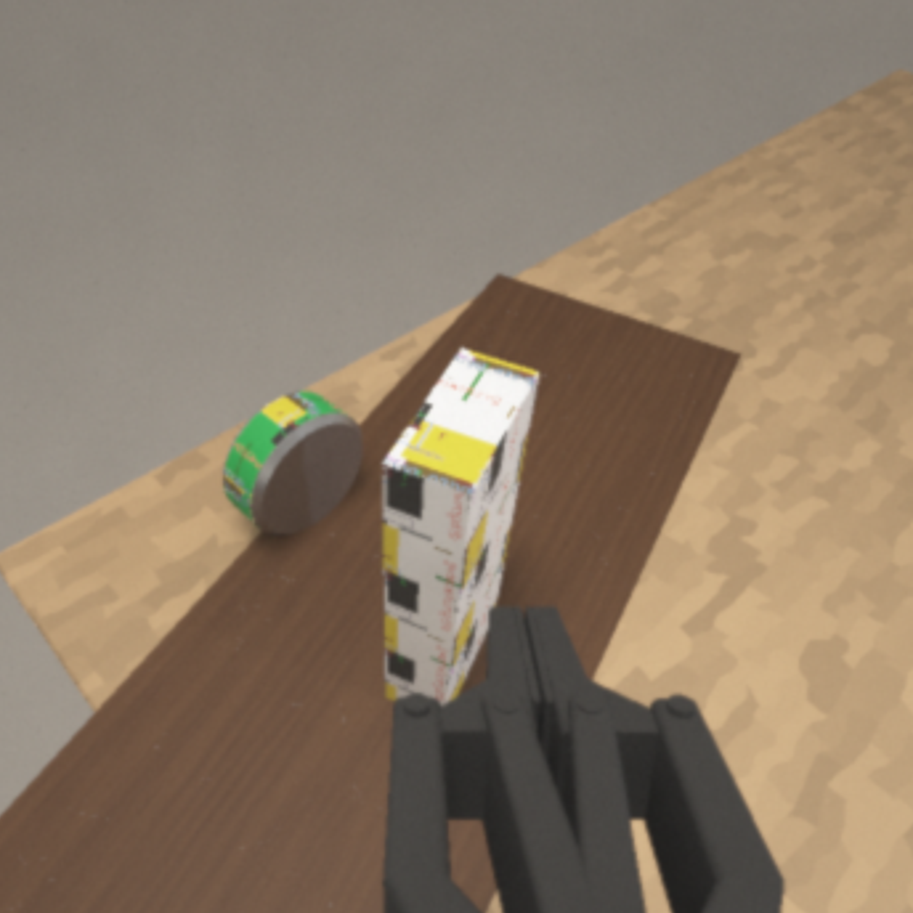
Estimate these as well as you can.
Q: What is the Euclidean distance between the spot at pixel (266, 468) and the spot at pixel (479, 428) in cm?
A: 17.0
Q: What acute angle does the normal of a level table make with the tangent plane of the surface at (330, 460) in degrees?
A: 0
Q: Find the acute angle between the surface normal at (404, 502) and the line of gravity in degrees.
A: 90
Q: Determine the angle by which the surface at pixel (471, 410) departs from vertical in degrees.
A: 90
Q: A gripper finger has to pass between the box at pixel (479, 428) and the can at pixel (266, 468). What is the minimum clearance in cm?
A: 8.9
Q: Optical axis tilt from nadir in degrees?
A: 44
